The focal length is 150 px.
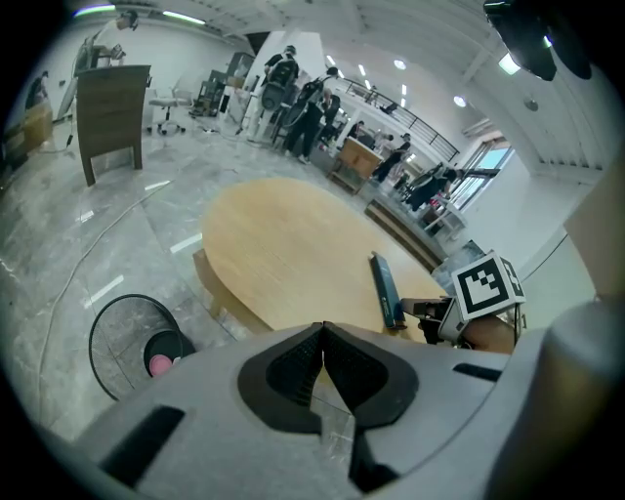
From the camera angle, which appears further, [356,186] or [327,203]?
[356,186]

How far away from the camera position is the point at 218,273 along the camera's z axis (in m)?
0.16

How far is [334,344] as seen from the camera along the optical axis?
8.4 centimetres

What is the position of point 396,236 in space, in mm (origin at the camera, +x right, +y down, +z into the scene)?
(1160, -211, 2035)

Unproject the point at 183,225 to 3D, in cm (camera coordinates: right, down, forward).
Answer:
(-70.2, -13.5, 60.7)

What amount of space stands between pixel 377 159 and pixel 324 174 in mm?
940

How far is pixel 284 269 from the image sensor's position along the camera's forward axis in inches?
8.61

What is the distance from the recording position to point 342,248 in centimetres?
33.0

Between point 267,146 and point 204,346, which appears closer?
point 204,346

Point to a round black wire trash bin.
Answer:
[174,345]

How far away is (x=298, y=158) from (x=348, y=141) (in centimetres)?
88.2

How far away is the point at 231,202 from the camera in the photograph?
25.3cm

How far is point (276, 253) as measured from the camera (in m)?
0.23

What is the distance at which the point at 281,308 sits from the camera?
177 mm

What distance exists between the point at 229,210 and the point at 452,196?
149.16 inches

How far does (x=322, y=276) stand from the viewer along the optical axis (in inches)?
9.69

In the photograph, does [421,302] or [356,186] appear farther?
[356,186]

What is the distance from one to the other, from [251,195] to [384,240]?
430mm
